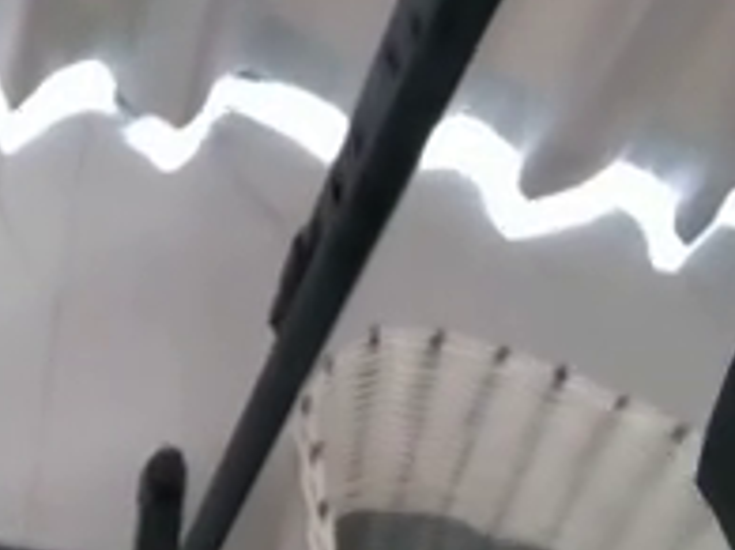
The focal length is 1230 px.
* **nearer to lens (the surface at (653, 182) / the surface at (77, 194)):** The surface at (77, 194).
* **measured distance the surface at (284, 145) to the surface at (653, 182):** 0.42m.
* **measured distance the surface at (69, 175) to the surface at (77, 194):** 0.03m.
